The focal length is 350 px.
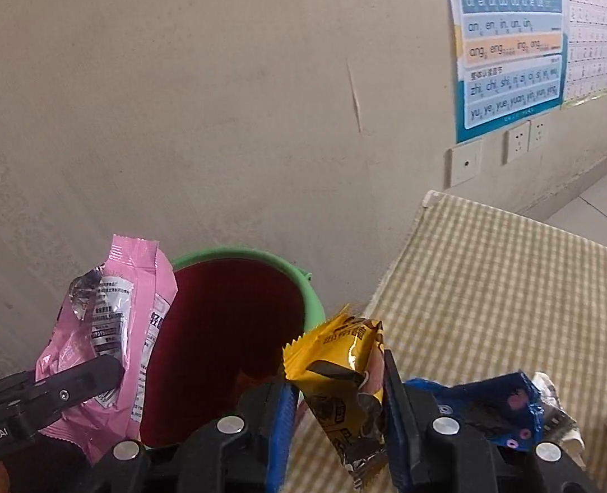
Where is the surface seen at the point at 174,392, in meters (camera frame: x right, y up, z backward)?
(-0.177, -0.191, -0.408)

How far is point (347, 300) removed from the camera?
2.321 ft

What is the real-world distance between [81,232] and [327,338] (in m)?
0.420

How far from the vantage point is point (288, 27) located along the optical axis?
358 mm

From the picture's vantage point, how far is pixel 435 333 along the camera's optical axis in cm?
27.5

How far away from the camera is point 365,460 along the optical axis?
0.105m

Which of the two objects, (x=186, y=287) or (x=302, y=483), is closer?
(x=302, y=483)

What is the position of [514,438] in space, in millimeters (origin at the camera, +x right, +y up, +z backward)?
(138, -125, -169)

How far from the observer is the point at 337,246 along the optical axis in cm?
60.4

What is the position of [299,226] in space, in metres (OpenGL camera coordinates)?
(-0.007, 0.032, -0.545)

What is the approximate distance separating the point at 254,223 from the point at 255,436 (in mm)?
446

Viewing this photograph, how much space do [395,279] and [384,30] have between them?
342 mm

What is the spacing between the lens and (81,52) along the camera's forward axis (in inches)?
10.82

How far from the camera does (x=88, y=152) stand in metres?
0.344

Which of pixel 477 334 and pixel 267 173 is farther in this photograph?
pixel 267 173

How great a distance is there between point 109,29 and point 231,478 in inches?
16.13

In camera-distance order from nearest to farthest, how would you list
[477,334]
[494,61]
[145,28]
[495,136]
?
[477,334] → [145,28] → [494,61] → [495,136]

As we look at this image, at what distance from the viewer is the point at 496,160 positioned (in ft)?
2.125

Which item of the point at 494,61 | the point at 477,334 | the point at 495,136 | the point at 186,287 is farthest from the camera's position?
the point at 495,136

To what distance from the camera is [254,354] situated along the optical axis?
0.449 m

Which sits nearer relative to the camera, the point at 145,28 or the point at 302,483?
the point at 302,483

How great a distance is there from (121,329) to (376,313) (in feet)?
0.713

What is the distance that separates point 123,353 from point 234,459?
0.126m
